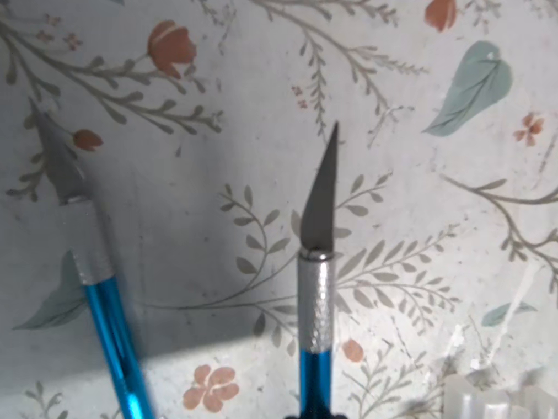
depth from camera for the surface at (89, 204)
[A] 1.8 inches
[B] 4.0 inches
[B] 4.0 inches
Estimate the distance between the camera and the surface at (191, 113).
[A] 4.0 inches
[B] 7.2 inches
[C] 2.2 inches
[A] 4.0 inches
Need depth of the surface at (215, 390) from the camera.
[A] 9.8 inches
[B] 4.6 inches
[B] 4.6 inches
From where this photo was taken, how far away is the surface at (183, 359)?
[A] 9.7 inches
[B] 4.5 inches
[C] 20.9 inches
[B] 4.5 inches
